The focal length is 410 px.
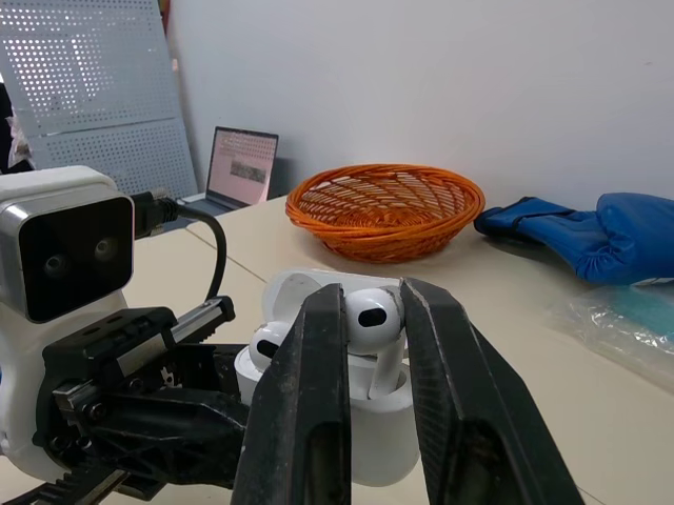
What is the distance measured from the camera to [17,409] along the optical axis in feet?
0.428

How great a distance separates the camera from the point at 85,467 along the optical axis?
0.126m

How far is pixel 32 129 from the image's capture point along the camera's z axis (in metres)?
1.149

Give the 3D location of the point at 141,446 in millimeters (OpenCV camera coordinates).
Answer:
(-54, 52, 110)

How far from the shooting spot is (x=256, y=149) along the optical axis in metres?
1.031

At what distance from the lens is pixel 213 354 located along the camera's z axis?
153 mm

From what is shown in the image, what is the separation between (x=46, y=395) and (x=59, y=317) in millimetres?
26

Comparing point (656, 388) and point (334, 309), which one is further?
point (656, 388)

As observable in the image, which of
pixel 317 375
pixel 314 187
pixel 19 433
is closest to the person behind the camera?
pixel 317 375

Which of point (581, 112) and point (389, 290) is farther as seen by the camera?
point (581, 112)

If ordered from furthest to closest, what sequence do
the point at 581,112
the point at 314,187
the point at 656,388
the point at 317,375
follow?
the point at 314,187 → the point at 581,112 → the point at 656,388 → the point at 317,375

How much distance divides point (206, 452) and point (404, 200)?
58.8 centimetres

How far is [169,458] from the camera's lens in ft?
0.345

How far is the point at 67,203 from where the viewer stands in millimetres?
129

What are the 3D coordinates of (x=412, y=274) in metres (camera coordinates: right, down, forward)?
(0.090, 0.024, 0.508)

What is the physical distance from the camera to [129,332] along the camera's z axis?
140 millimetres

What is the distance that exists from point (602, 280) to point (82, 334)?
0.429 m

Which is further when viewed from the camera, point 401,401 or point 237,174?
point 237,174

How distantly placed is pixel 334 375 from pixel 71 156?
1450 mm

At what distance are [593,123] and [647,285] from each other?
22.1cm

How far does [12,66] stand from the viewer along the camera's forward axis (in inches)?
42.45

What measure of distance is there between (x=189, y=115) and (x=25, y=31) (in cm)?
44.9

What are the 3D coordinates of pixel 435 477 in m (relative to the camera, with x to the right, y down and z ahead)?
(0.016, 0.037, 0.067)
